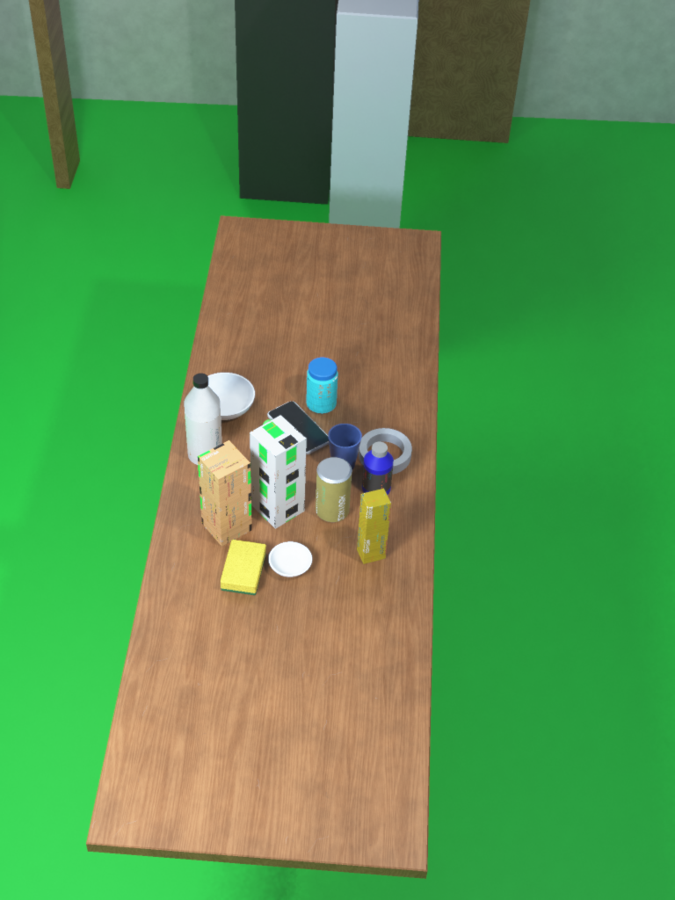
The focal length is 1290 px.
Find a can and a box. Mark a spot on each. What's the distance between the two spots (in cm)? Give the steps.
Can: at (333, 489), depth ~ 241.5 cm
Box: at (225, 492), depth ~ 233.7 cm
Offset in the image plane ~ 19.6 cm
Depth offset = 241.5 - 233.7 = 7.8 cm
Total distance = sqrt(offset in the image plane**2 + depth offset**2) = sqrt(19.6**2 + 7.8**2) = 21.1 cm
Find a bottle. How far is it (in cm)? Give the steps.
Location: (202, 418)
Edge pixels: (186, 419), (220, 417)
Size in the image = sqrt((220 - 186)**2 + (419 - 417)**2) = 34 px
Real size ~ 6.6 cm
Depth = focal length * real size / size in the image = 1290 * 6.6 / 34 = 250.4 cm
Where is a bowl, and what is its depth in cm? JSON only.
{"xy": [232, 394], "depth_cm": 271.1}
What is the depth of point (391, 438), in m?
2.629
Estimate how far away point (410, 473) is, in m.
2.584
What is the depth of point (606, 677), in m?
3.284
